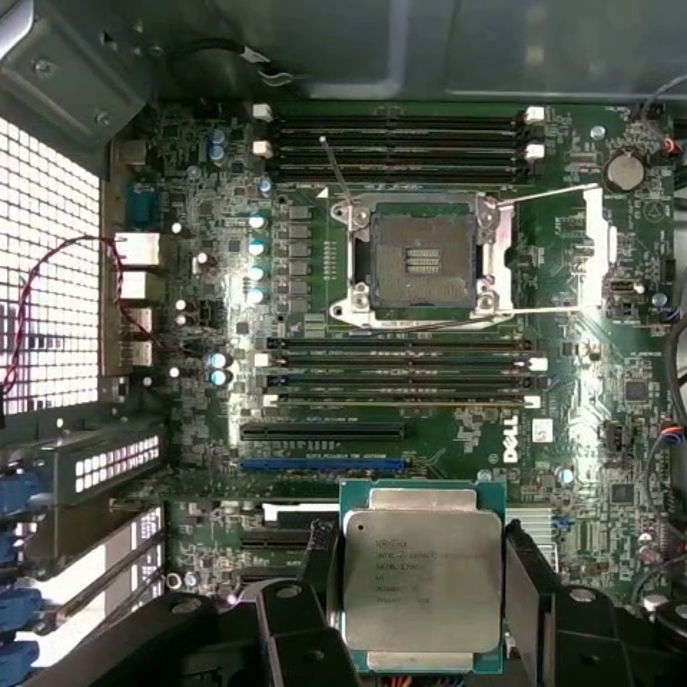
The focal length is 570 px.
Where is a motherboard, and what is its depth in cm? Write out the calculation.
Pixel: (374, 311)
Edges: (147, 349), (662, 347)
Size in pixels = sqrt((662 - 147)**2 + (349 - 347)**2) = 515 px
True size ~ 28.7 cm
Depth = focal length * true size / size in pixels = 570 * 28.7 / 515 = 31.8 cm
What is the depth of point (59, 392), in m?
0.247
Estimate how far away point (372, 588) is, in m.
0.149
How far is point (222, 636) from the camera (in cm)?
10.0
